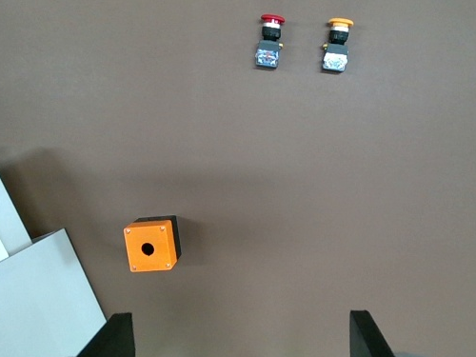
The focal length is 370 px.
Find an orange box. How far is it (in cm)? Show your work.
Pixel: (152, 237)
Opposite edges: (127, 246), (178, 241)
Apparent span = √((178 - 127)² + (246 - 241)²) = 51 px
Actual span ≈ 8.4 cm
Depth = focal length × actual span / apparent span = 370 × 8.4 / 51 = 60.9 cm
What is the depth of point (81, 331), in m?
0.621
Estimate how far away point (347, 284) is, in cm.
67.0
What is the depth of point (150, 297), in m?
0.695
